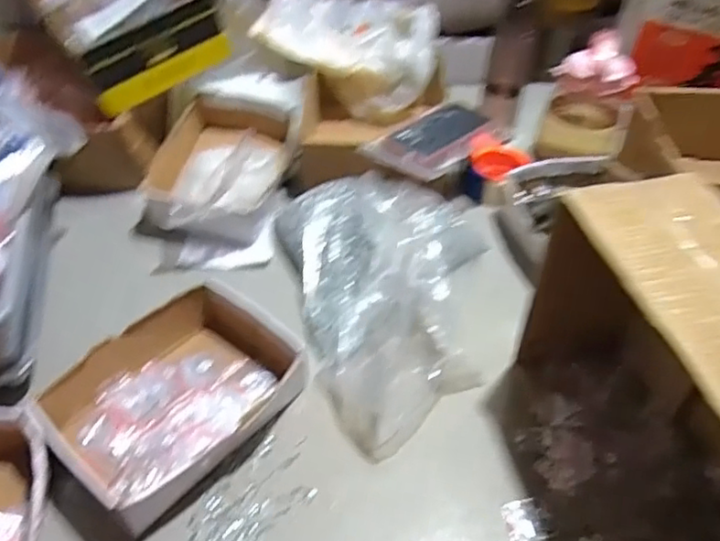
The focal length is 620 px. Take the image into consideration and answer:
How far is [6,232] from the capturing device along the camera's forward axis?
0.66 meters

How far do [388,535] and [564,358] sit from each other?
0.937 feet

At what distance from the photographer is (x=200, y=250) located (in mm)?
854

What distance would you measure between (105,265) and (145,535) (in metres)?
0.38

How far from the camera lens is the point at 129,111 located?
0.87 meters

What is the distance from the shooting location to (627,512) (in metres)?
0.57

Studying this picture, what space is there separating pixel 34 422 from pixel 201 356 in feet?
0.63

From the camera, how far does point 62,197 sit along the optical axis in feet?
2.88

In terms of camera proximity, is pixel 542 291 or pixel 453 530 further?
pixel 542 291

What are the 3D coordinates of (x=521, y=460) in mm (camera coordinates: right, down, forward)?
(164, 193, 632)

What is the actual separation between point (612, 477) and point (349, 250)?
1.273ft

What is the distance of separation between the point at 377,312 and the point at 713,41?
674 millimetres

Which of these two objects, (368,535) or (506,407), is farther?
(506,407)

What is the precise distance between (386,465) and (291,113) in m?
0.55

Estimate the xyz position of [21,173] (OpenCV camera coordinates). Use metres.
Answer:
(-0.372, -0.107, 0.667)

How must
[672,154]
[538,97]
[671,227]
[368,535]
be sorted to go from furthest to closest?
[538,97]
[672,154]
[368,535]
[671,227]

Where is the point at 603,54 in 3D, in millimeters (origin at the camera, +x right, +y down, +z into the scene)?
(328, -291, 871)

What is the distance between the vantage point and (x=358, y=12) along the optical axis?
3.538 feet

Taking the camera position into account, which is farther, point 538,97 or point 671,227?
point 538,97

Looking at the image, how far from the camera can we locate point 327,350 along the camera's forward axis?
0.71 m

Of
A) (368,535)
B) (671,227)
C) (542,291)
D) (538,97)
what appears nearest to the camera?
(671,227)

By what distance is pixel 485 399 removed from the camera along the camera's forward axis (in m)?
0.69

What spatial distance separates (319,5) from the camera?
1.06m
